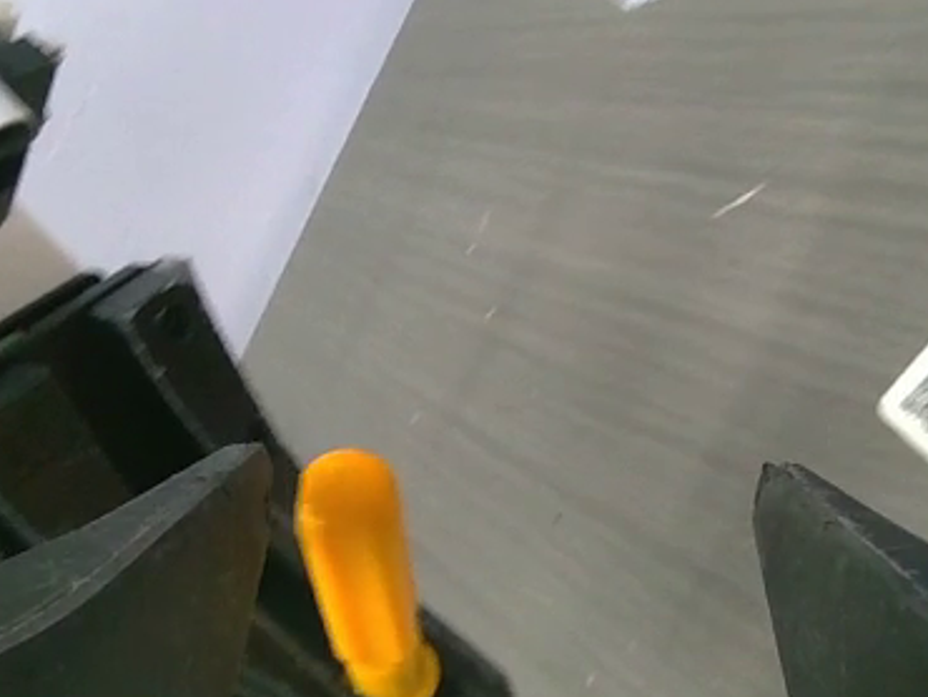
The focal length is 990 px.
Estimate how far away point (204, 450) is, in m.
0.209
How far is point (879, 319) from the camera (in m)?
0.339
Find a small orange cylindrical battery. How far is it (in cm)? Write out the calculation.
Location: (349, 502)
Edges: (316, 597), (412, 576)
Apparent size = sqrt((412 - 316)^2 + (597 - 576)^2) = 98 px
True size: about 1.6 cm
Depth = focal length * true size / apparent size = 990 * 1.6 / 98 = 16.2 cm
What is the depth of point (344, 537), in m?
0.156
